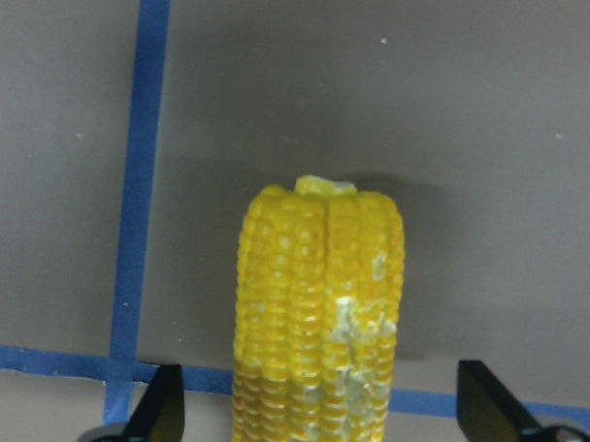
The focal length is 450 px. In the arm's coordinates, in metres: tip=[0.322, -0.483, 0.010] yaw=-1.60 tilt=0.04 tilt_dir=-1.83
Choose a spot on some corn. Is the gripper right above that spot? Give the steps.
Corn: pixel (321, 267)
Where the gripper would land: (317, 372)
Gap right in the image: about -0.002 m
Gap up in the image: about 0.047 m
Image right, in the arm's axes = (cos(yaw), sin(yaw)) = (cos(-1.60), sin(-1.60)) = (-0.029, -1.000)
Image up, in the arm's axes = (-sin(yaw), cos(yaw)) = (1.000, -0.029)
Move = gap right * image right + gap up * image up = -0.002 * (-0.029, -1.000) + 0.047 * (1.000, -0.029) = (0.047, 0.001) m
Goal = tip + move = (0.322, -0.483) + (0.047, 0.001) = (0.369, -0.482) m
Length of the move = sqrt(0.047^2 + 0.001^2) = 0.047 m
Lined up (within 0.02 m)? 0.047 >= 0.02, so no
